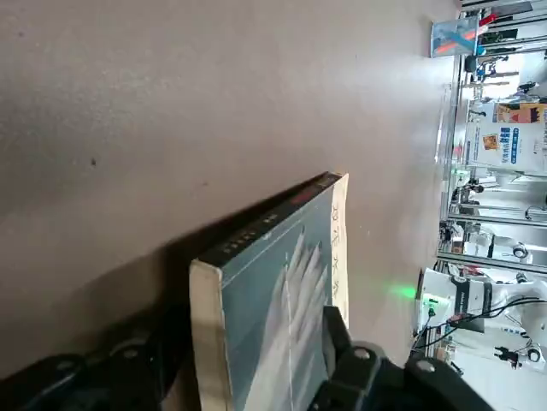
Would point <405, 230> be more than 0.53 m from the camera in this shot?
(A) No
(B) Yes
B

